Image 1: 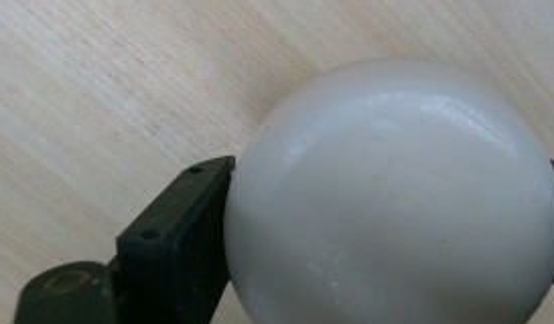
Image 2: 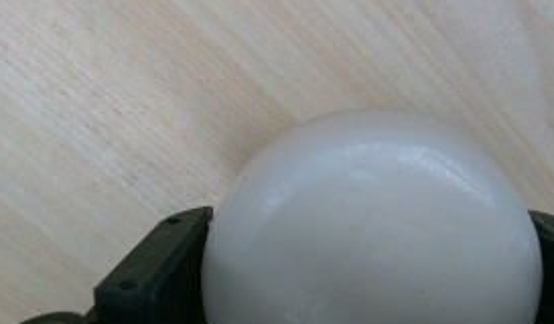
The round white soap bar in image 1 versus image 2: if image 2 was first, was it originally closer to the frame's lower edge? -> Yes.
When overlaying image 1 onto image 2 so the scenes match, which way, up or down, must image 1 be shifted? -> Down.
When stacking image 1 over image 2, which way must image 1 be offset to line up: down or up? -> Down.
